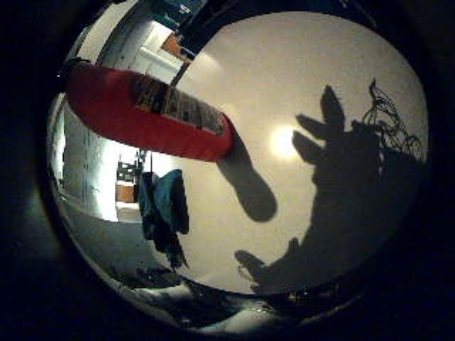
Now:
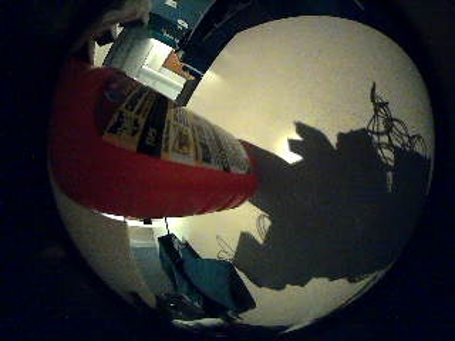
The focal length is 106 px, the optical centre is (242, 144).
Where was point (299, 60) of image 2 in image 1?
[237, 50]
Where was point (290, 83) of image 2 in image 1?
[226, 63]
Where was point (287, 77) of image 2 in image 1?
[227, 60]
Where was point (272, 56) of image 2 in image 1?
[228, 48]
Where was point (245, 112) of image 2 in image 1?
[204, 82]
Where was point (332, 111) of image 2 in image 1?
[234, 73]
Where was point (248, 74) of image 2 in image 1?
[214, 60]
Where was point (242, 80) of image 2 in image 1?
[210, 64]
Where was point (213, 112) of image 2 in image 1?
[192, 85]
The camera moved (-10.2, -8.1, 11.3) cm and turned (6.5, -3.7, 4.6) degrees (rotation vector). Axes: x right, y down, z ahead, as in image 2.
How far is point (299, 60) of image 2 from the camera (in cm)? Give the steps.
In image 1: (237, 50)
Lens distortion: too large to triangulate
Depth by eye ≈ 12.0 cm
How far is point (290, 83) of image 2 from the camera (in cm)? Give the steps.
In image 1: (226, 63)
Lens distortion: too large to triangulate
Depth by eye ≈ 12.2 cm
